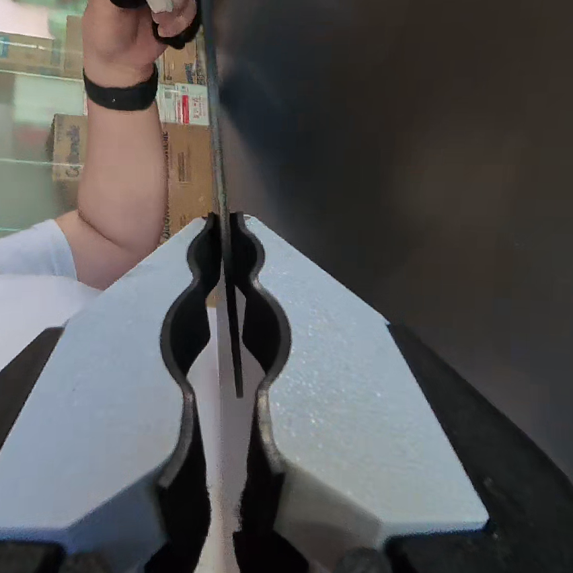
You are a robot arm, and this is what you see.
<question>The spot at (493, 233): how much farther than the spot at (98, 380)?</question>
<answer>40 millimeters</answer>
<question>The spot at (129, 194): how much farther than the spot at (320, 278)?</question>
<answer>403 millimeters</answer>
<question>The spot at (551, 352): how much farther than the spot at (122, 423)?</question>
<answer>33 millimeters</answer>
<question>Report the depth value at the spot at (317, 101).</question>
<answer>207 millimeters</answer>
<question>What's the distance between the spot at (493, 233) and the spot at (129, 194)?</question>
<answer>444 millimeters</answer>
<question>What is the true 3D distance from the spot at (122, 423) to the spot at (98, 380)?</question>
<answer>10 millimeters</answer>
